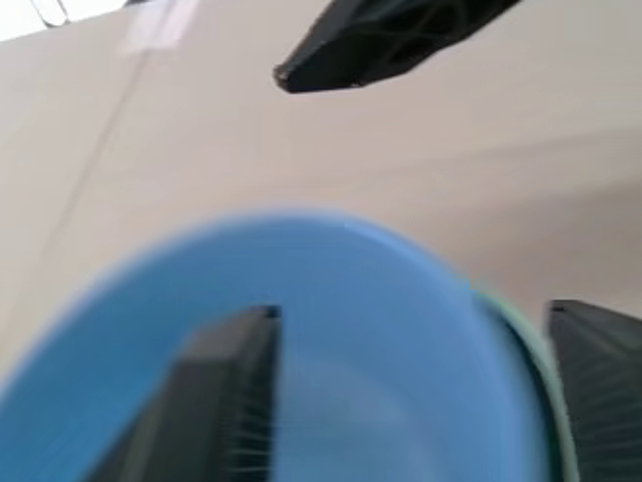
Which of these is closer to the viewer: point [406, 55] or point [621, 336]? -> Point [621, 336]
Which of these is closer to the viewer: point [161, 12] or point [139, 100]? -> Point [139, 100]
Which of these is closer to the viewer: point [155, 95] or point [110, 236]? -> Point [110, 236]
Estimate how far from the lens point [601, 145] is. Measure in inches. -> 13.6in
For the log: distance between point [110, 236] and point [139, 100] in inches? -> 5.8in
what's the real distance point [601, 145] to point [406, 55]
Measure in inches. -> 7.8in
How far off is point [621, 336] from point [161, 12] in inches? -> 24.1in
